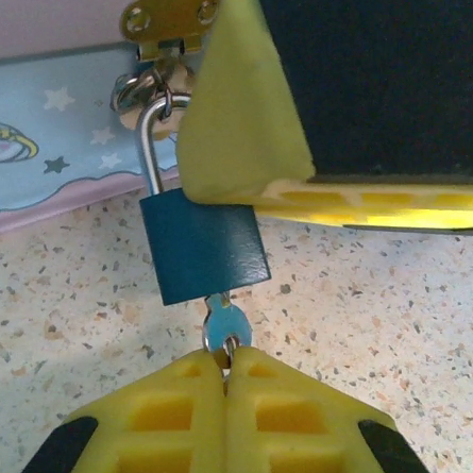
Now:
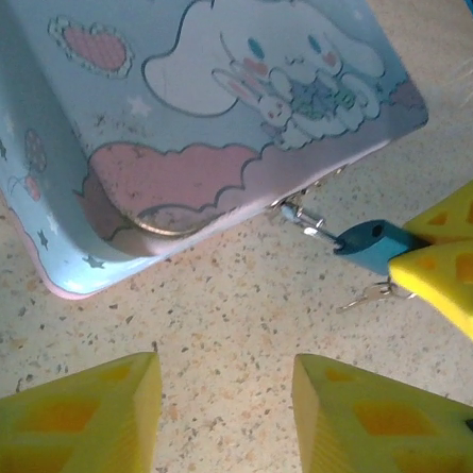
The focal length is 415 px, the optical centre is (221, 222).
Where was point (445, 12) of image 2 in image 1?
out of view
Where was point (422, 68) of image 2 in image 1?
out of view
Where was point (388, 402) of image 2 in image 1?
on the gripper
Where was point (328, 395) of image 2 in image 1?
on the gripper
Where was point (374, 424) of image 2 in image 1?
on the gripper
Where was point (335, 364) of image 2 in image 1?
on the gripper
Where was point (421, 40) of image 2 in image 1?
out of view
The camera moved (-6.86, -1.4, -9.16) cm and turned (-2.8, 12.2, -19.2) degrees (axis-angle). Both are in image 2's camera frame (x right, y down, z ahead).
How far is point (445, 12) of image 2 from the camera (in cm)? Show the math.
Same point in image 1: out of view, so can't triangulate
Depth by eye ≈ 53.8 cm
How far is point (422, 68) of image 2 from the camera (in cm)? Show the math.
Same point in image 1: out of view, so can't triangulate
Depth by eye ≈ 41.7 cm
